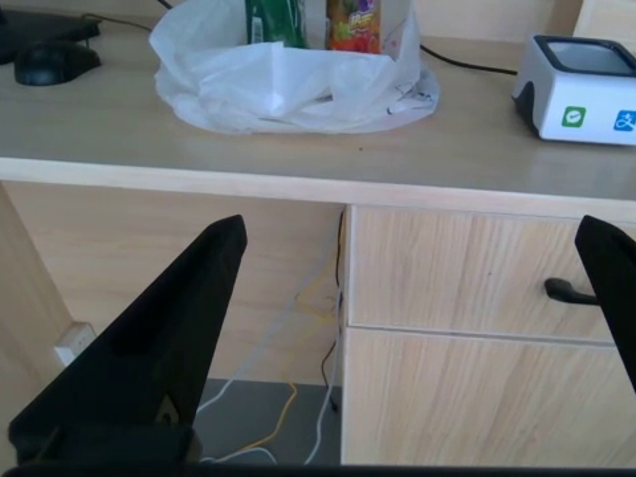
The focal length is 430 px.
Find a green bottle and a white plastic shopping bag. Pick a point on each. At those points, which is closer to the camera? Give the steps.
Green bottle: at (281, 20), depth ≈ 43.4 cm
White plastic shopping bag: at (240, 88), depth ≈ 27.6 cm
Depths: 27.6 < 43.4
Closer: white plastic shopping bag
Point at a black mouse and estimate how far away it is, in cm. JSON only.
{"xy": [52, 61], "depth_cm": 42.0}
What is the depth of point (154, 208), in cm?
86.4
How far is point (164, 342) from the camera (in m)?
0.081
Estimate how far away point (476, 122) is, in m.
0.392
